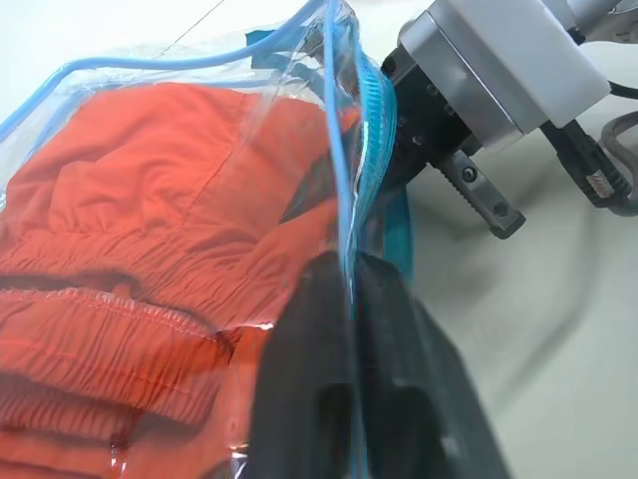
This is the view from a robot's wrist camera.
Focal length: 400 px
Q1. Depth reading at the point at column 101, row 444? Report lengths in centimetres.
A1. About 10.1 cm

Q2. How far is the point at column 520, row 183 from where the picture was taken? Report lengths in centimetres.
A2. About 19.5 cm

Q3. Hey, which is nearer the camera, the point at column 355, row 299 or the point at column 608, row 394?
A3. The point at column 355, row 299

